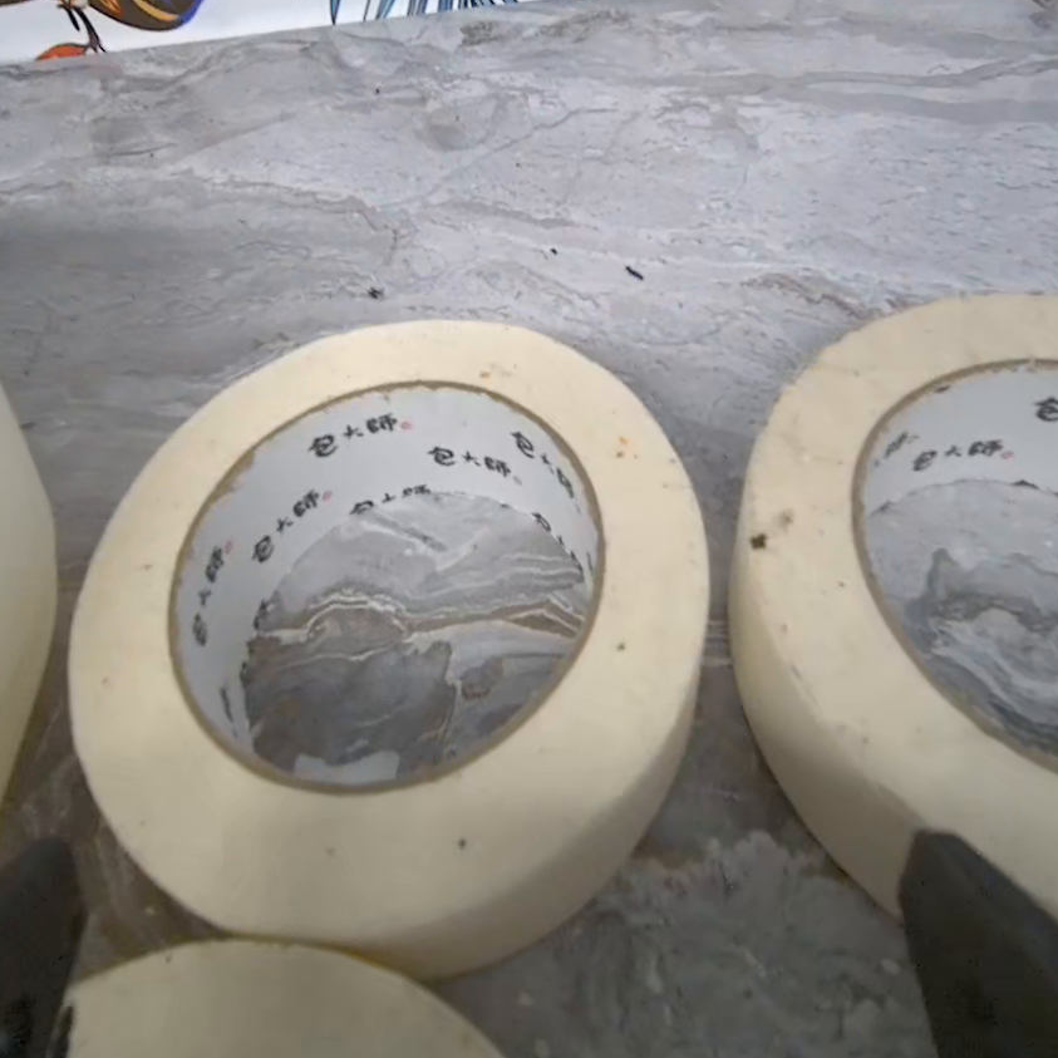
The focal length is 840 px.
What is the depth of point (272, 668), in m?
0.18
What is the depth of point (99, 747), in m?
0.14
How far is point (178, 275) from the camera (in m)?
0.28
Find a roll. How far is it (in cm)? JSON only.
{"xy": [421, 871], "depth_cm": 12.1}
